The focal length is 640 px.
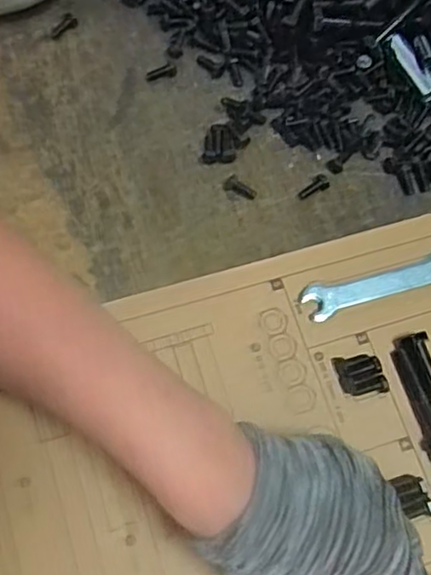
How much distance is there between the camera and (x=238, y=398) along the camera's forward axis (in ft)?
1.182

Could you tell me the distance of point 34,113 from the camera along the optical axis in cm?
40.7

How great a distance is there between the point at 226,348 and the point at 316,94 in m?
0.173

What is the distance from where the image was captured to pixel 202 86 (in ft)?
1.369

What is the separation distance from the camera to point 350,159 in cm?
40.9

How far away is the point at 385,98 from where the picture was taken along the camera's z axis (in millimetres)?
415

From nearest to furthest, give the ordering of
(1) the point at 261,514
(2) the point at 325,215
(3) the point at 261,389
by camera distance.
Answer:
(1) the point at 261,514 < (3) the point at 261,389 < (2) the point at 325,215

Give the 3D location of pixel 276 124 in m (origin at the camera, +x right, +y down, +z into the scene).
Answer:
(0.039, -0.103, 0.408)

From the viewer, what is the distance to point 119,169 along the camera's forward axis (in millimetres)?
403

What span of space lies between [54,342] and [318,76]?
0.250m

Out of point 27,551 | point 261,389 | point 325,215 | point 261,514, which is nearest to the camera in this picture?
point 261,514

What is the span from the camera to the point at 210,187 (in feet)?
1.319

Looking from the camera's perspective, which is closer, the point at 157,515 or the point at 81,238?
the point at 157,515

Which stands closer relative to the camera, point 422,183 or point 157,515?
point 157,515

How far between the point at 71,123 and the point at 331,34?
0.571 feet

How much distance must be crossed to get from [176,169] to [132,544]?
220mm

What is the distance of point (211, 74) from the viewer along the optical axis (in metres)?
0.418

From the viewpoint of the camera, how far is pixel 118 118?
409mm

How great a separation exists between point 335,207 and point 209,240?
8.2 cm

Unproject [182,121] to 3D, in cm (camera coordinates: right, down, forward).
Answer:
(-2.1, -10.6, 41.3)

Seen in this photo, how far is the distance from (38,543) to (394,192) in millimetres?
289

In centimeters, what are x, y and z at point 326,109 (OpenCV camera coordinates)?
(7.1, -11.3, 40.9)
